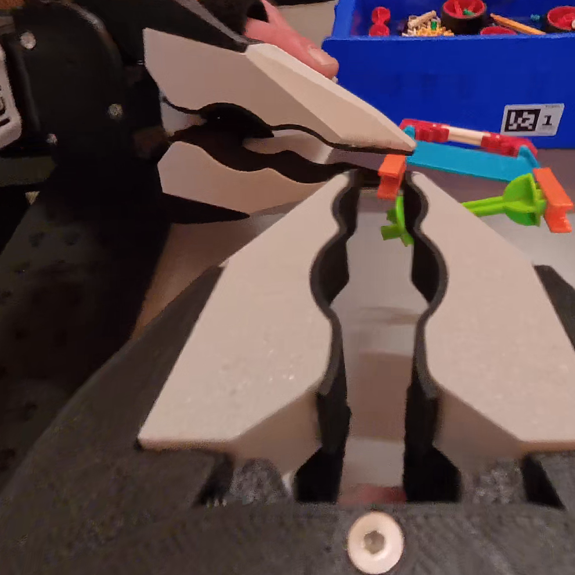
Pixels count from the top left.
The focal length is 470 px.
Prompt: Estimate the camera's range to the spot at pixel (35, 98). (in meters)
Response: Approx. 0.202m

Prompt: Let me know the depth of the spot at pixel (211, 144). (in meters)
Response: Approx. 0.185m

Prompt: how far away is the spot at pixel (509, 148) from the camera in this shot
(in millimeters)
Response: Approx. 144mm

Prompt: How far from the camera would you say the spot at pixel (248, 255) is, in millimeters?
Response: Approx. 100mm

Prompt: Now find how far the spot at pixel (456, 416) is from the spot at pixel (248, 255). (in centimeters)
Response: Approx. 5.2cm

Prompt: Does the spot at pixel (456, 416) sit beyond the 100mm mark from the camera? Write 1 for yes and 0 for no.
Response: 0

